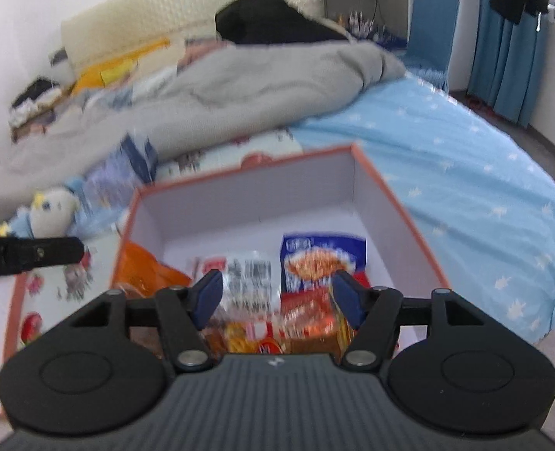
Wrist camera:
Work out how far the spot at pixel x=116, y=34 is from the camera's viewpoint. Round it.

Roughly 132 cm.

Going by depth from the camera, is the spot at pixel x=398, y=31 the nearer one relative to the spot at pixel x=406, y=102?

No.

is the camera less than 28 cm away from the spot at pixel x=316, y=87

No.

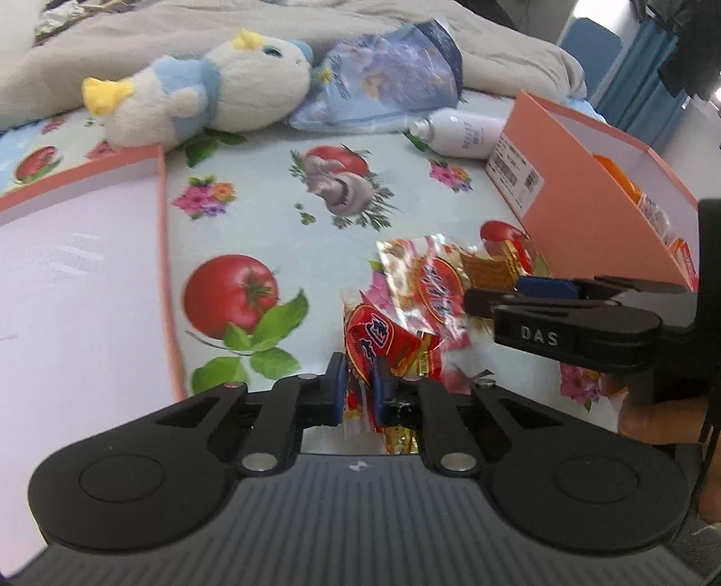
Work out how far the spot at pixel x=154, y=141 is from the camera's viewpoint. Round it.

Roughly 24 cm.

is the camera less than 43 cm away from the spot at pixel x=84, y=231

Yes.

